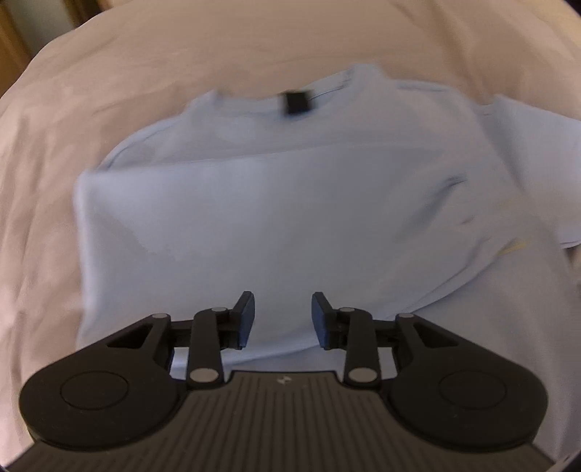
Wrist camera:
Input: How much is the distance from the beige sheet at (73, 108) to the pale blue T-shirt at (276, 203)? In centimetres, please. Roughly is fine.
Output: 36 cm.
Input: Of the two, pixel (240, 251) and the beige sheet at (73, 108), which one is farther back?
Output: The beige sheet at (73, 108).
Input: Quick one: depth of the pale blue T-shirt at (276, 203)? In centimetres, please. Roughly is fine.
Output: 20 cm.
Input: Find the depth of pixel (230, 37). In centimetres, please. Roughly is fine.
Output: 31 cm.
